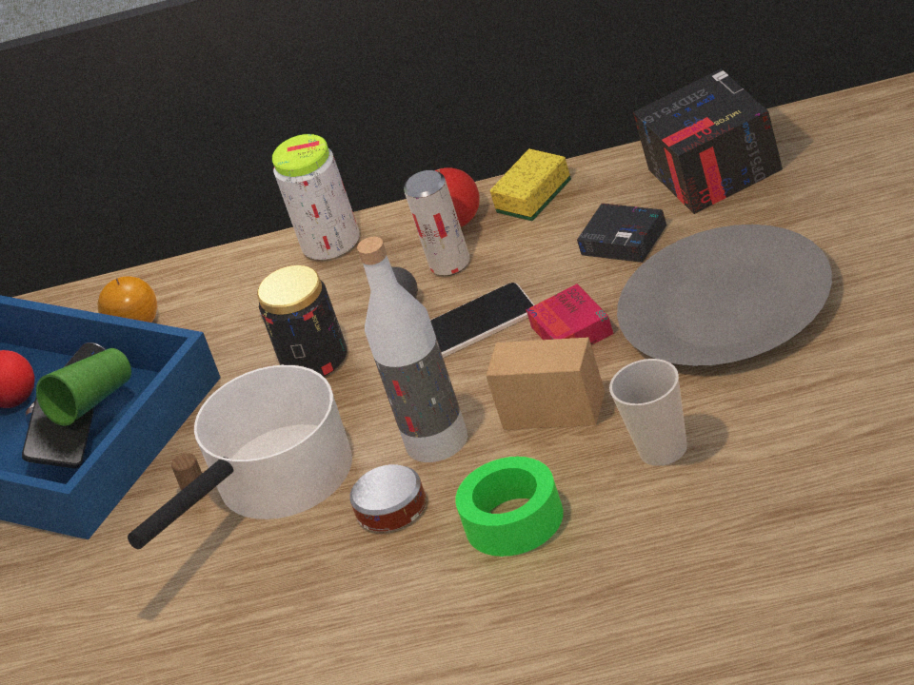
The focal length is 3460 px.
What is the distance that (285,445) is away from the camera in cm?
416.3

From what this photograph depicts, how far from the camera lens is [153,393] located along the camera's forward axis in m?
4.193

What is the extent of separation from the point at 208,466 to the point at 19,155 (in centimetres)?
81.0

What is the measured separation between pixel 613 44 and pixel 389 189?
38.1cm

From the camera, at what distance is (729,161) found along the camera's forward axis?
4.299m

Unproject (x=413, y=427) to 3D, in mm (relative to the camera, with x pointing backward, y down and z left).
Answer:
(-4045, 100, 51)

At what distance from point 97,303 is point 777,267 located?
875mm

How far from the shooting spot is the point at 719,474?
3932 millimetres

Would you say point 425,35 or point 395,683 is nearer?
point 395,683

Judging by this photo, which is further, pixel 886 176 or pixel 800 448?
pixel 886 176

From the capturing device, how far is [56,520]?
4.135 metres

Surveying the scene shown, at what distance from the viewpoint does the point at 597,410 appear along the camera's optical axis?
13.321 ft

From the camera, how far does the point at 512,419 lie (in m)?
4.073

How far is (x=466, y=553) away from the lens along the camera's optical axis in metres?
3.937

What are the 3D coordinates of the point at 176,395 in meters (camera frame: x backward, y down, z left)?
(-4.233, 0.065, 0.343)

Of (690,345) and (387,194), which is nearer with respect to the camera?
(690,345)

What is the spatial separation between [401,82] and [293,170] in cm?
39.6
